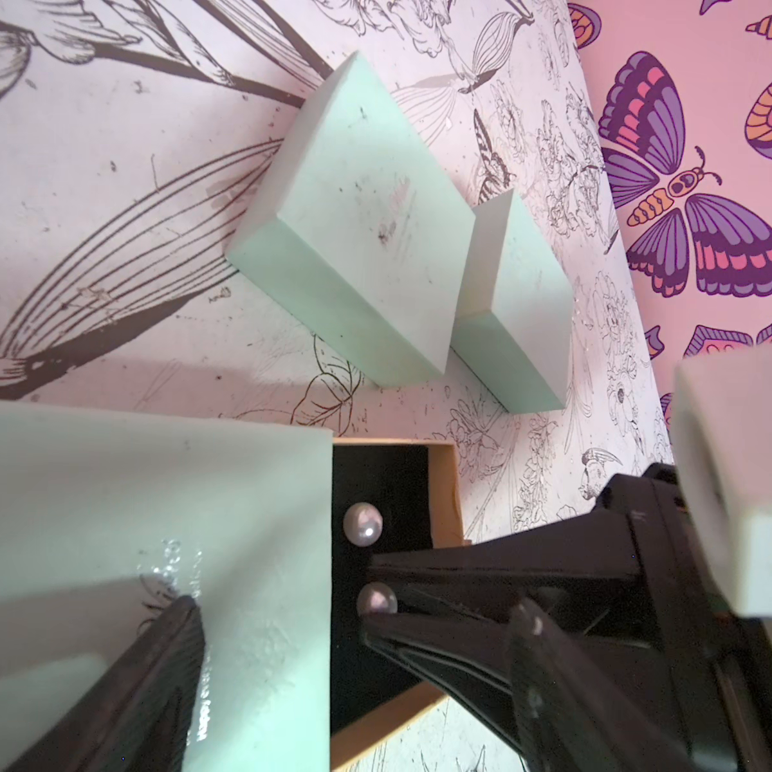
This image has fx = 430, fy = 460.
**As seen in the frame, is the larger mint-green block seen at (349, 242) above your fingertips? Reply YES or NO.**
YES

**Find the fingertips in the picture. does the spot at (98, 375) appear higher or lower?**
higher

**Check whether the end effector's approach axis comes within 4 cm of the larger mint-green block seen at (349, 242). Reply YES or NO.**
NO

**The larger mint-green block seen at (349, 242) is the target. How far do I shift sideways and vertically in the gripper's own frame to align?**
left 0.2 cm and up 6.0 cm

